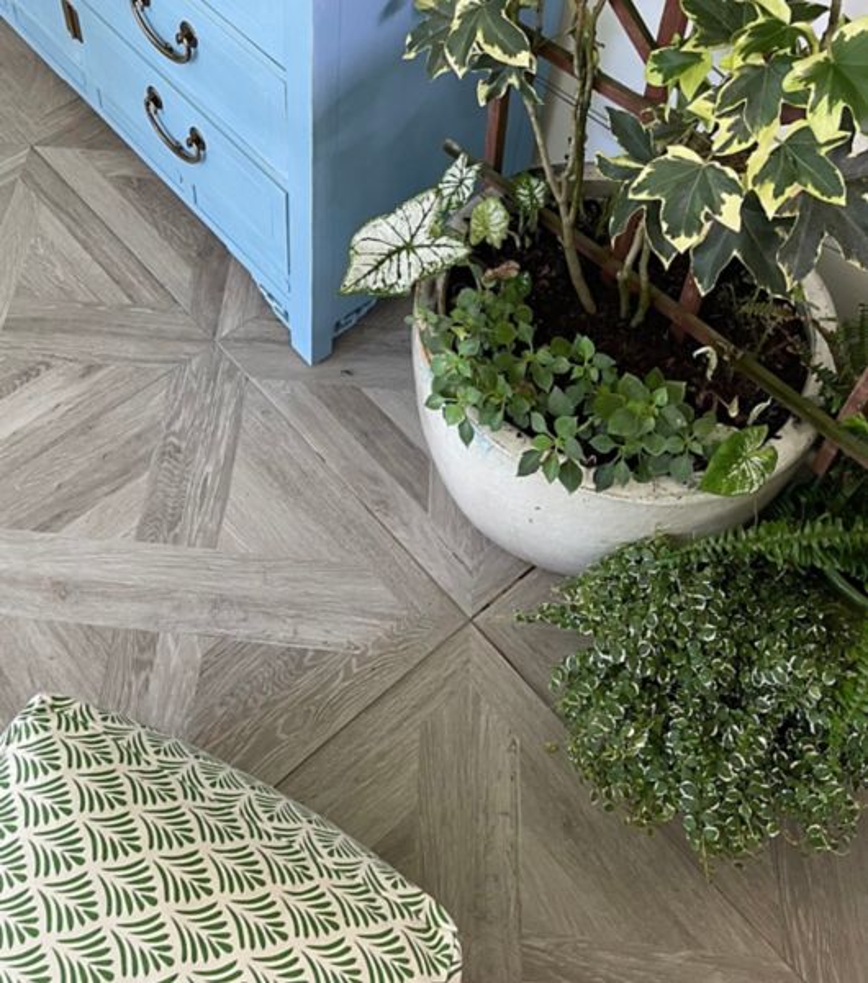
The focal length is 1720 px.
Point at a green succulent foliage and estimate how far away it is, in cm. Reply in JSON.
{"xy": [559, 395], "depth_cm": 176.2}
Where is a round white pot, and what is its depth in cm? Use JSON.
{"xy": [587, 510], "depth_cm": 180.8}
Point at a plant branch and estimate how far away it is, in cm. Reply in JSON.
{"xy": [564, 213], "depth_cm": 180.3}
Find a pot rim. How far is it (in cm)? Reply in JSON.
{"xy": [665, 485], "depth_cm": 177.4}
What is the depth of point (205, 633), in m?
1.986
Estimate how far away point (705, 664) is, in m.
1.739
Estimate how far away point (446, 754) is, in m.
1.930
